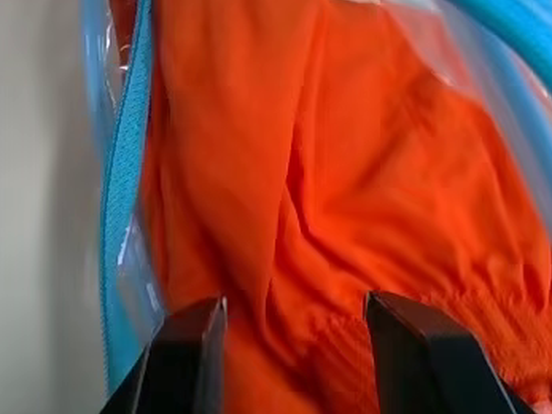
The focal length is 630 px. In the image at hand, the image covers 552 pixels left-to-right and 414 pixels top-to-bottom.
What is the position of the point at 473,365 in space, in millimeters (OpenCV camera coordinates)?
(23, 18, 71)

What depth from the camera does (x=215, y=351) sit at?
0.084 m

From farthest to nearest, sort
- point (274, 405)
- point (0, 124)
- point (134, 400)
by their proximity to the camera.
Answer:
point (0, 124) > point (274, 405) > point (134, 400)

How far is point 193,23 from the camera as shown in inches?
7.35

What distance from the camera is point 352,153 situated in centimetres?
19.7

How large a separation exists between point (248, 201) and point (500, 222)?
0.288 ft

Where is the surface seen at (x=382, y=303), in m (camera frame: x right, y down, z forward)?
(0.016, 0.014, 0.093)

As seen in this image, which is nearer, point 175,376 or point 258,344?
point 175,376

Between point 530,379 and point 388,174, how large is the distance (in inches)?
2.85

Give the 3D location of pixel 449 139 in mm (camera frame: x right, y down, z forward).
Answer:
(58, -23, 215)

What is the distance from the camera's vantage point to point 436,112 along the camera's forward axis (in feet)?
0.727

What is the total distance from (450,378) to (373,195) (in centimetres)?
12.2

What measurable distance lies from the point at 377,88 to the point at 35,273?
0.126 metres

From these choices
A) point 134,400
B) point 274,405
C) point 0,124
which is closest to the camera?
point 134,400

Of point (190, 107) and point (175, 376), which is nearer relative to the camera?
point (175, 376)

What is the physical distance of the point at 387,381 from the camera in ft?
0.292

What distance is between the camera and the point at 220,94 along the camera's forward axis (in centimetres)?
17.5

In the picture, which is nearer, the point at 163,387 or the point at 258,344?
the point at 163,387

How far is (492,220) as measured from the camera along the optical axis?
0.656 ft

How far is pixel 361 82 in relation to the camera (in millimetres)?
216

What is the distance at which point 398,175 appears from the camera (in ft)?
0.644
